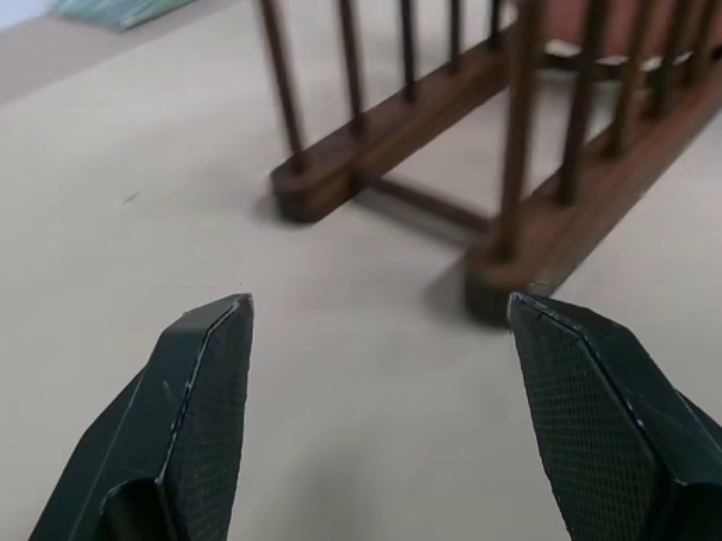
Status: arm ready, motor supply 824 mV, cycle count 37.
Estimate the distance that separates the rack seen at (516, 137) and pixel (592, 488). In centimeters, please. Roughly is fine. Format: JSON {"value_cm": 9}
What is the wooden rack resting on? A pale, flat surface
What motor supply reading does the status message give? The motor supply reading is 824 mV.
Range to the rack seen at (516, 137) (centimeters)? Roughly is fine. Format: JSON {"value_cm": 14}
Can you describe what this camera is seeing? Two dark gripper fingers reach in from the bottom corners over a pale, plain surface. Beyond them is a brown wooden rack with upright rods, and something reddish is partly visible behind it. A bit of light blue-green material shows at the top left.
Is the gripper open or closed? The gripper is open.
